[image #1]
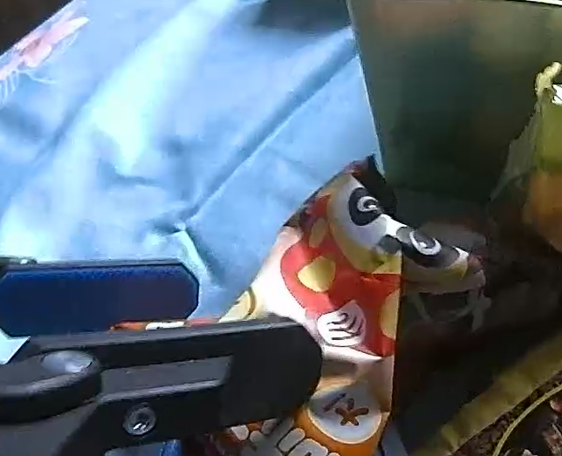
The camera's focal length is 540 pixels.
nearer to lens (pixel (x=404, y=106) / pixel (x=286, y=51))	Pixel (x=404, y=106).
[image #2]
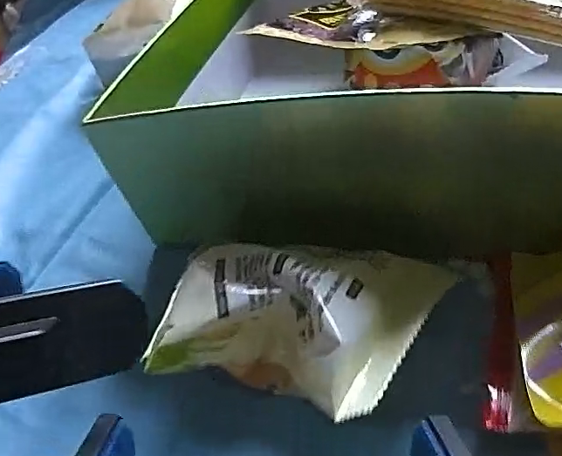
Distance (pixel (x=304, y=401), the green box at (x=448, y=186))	83 millimeters.
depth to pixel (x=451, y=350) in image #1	116 millimeters.
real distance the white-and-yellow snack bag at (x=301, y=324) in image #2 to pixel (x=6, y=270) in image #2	111 millimeters.
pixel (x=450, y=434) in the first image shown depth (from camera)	104 millimeters.
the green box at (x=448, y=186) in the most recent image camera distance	166 millimeters.
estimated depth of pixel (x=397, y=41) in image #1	136 millimeters.
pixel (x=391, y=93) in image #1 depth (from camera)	150 millimeters.
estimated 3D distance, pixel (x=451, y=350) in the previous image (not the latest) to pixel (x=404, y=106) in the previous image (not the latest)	72 millimeters.
